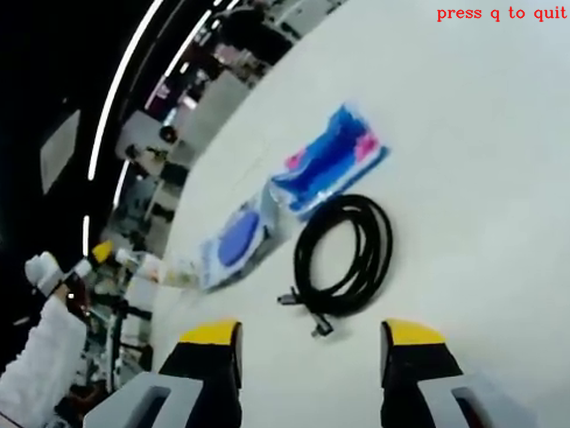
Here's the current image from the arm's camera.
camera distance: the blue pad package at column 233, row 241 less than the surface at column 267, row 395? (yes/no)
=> No
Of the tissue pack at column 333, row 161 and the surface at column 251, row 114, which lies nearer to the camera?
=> The tissue pack at column 333, row 161
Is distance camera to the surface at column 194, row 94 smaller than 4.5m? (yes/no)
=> Yes
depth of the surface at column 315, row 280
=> Approximately 0.23m
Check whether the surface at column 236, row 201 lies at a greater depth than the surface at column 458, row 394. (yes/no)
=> Yes
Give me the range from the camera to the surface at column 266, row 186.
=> Approximately 0.34m
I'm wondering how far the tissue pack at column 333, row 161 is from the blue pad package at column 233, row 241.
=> Approximately 0.20m
